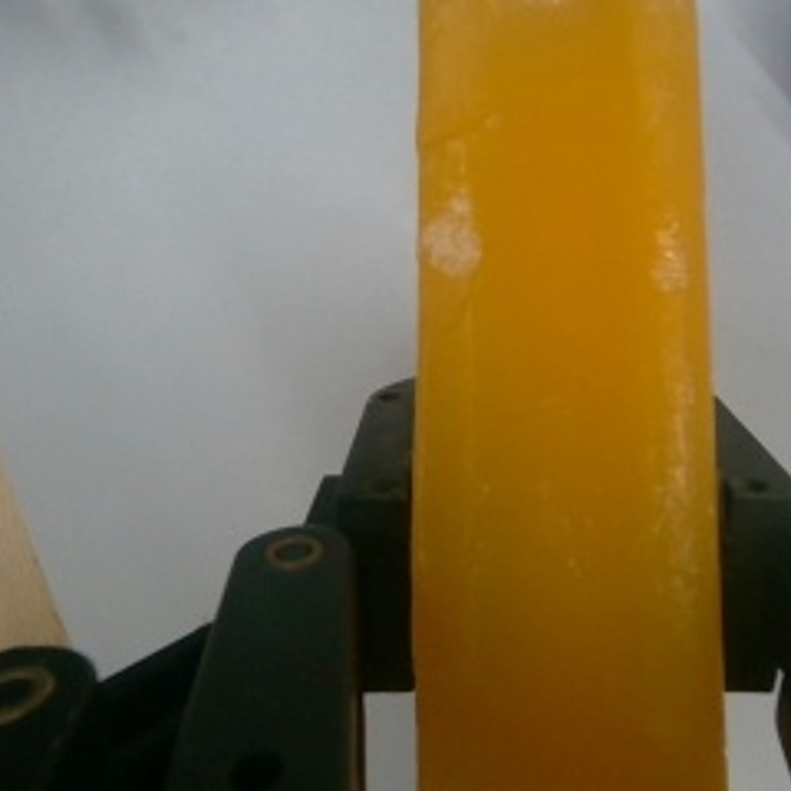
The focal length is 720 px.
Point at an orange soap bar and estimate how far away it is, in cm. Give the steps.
Pixel: (568, 571)
Endpoints: (420, 399), (710, 391)
Size in pixels = √((710 − 420)² + (399 − 391)²) = 290 px
Real size ≈ 3.0 cm
Distance = focal length × real size ÷ size in pixels = 720 × 3.0 ÷ 290 = 7.4 cm
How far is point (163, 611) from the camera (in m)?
0.181
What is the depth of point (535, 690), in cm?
6.9
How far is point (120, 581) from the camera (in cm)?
18.3
